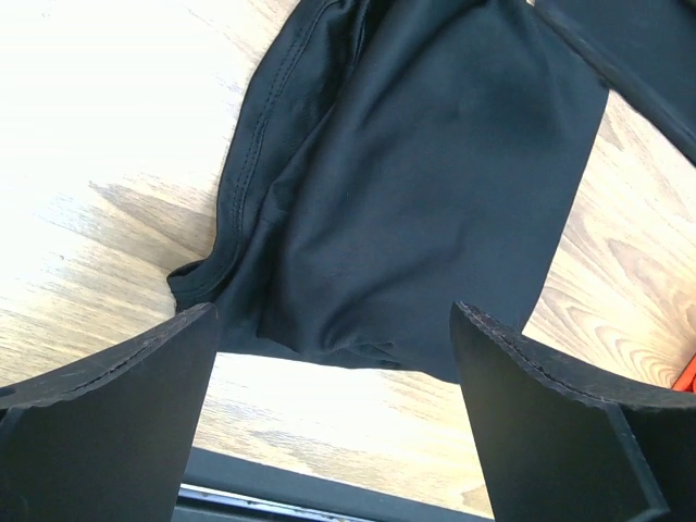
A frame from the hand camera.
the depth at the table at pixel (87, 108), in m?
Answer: 0.180 m
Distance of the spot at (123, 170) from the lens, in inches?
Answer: 7.5 in
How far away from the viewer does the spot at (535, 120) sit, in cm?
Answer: 27.3 cm
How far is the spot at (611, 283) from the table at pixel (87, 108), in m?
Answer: 0.386 m
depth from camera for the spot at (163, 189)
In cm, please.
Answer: 19.9 cm
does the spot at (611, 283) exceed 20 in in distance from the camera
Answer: no
